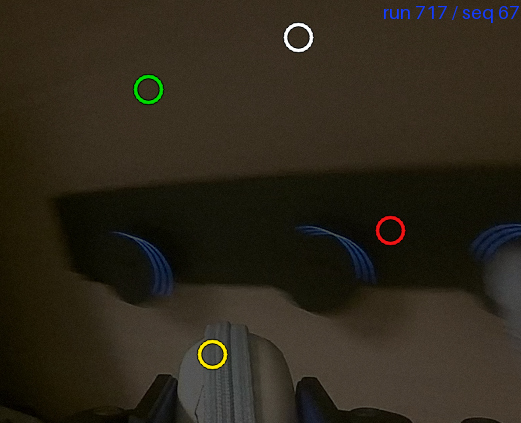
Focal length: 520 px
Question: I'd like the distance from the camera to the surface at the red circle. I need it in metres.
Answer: 0.320

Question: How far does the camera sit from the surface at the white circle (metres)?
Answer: 0.313

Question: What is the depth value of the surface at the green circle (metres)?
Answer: 0.360

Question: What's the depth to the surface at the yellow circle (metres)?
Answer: 0.123

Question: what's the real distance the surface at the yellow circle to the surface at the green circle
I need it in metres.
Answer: 0.275

